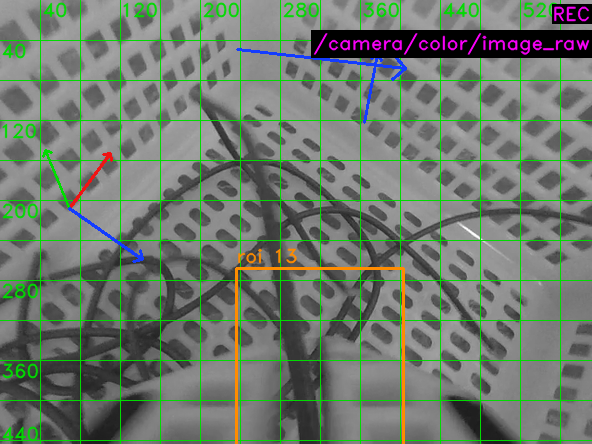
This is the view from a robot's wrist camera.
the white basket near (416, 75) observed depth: 156 millimetres.
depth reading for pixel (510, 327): 167 millimetres.
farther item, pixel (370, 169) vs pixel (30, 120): Pixel (370, 169).
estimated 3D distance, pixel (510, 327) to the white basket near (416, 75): 122 millimetres.
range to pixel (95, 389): 132 millimetres.
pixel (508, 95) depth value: 140 millimetres.
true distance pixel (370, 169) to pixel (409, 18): 69 millimetres.
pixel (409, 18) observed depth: 145 millimetres.
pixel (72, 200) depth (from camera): 147 millimetres.
